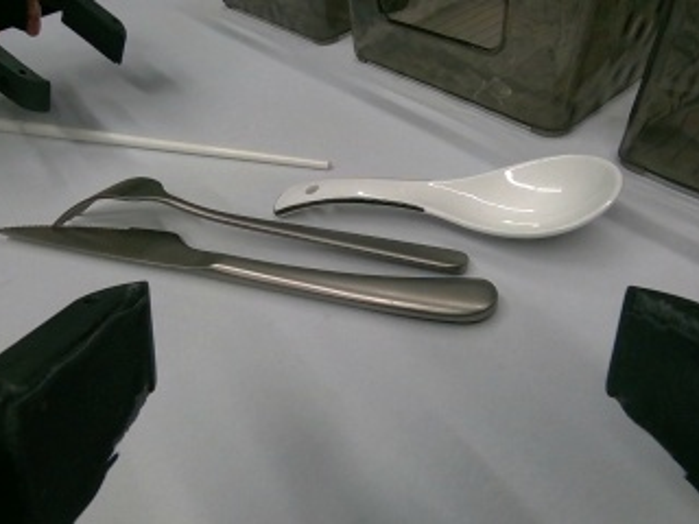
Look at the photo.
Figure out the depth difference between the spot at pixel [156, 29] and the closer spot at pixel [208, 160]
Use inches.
5.7 inches
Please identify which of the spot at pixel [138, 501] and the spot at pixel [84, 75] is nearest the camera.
The spot at pixel [138, 501]
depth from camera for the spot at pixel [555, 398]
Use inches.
5.5 inches
